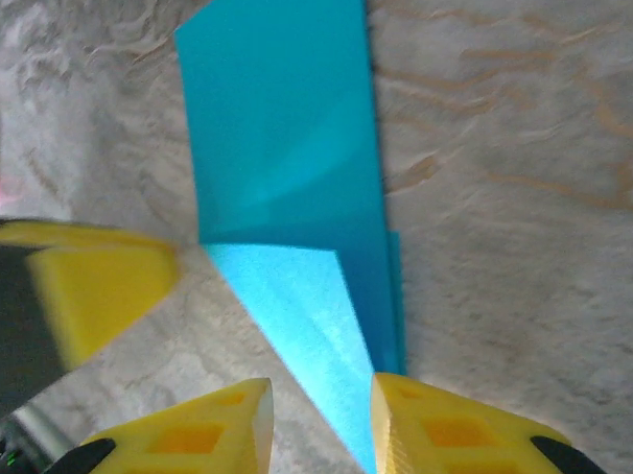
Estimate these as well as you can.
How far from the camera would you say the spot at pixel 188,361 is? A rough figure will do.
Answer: 20 centimetres
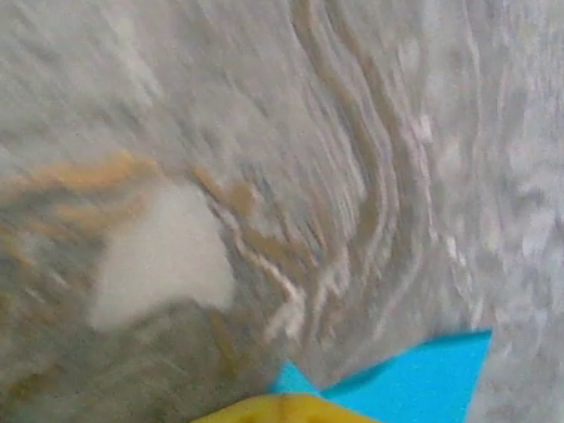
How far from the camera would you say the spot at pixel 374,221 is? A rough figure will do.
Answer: 10 centimetres
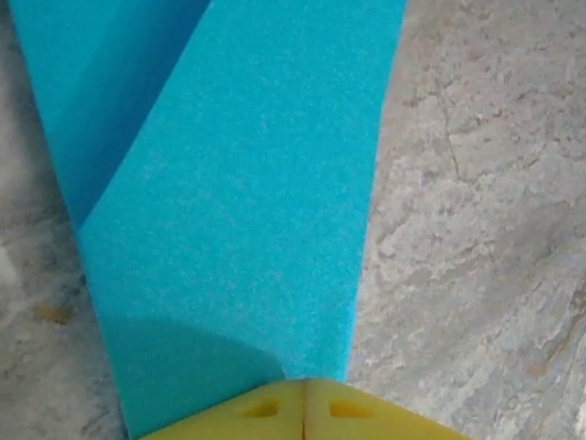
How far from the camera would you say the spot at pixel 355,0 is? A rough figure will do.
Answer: 9 centimetres
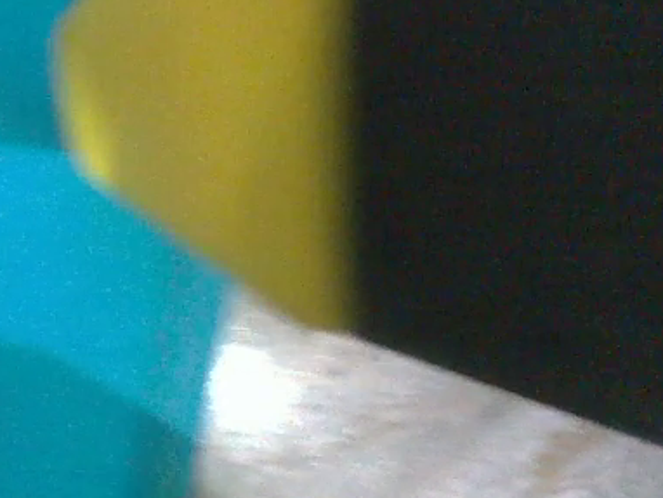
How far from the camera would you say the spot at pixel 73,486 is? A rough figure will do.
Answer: 8 centimetres
